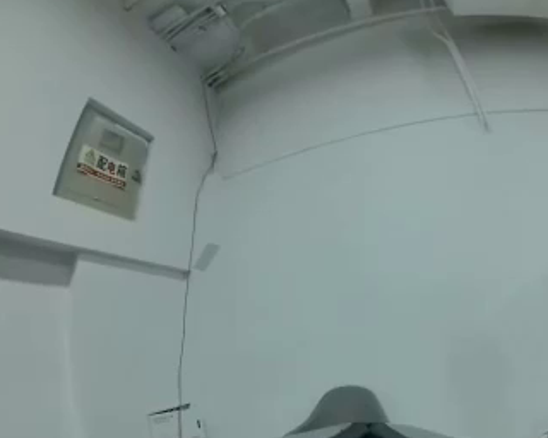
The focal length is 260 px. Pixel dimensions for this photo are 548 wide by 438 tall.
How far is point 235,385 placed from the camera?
1365mm

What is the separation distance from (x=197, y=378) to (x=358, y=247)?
1290 millimetres

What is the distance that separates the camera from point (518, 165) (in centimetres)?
101.0

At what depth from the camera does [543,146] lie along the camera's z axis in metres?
0.966

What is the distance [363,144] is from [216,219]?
107.0cm

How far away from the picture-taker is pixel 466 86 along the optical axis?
1.321 meters

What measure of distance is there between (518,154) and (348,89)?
1203mm

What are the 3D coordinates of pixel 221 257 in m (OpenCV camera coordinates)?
(-0.348, 0.244, 1.774)

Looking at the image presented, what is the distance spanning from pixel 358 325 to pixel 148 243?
1260 millimetres

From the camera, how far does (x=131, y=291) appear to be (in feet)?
4.563

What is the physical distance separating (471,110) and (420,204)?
2.418ft

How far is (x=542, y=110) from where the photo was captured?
3.421ft

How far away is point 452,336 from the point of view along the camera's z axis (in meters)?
0.869

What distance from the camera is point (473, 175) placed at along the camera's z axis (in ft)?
3.674

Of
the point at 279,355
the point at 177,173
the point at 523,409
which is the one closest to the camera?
the point at 523,409

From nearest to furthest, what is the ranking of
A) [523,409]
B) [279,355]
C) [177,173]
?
[523,409], [279,355], [177,173]

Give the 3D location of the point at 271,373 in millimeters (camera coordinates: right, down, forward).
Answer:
(-58, 828, 1273)

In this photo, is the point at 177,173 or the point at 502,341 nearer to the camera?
the point at 502,341

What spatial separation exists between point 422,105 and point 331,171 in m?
0.721

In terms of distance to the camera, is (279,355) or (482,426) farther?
(279,355)

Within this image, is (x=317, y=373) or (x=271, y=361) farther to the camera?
(x=271, y=361)

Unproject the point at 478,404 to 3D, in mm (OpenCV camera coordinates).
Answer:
(851, 783, 674)

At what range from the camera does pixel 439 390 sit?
798 mm
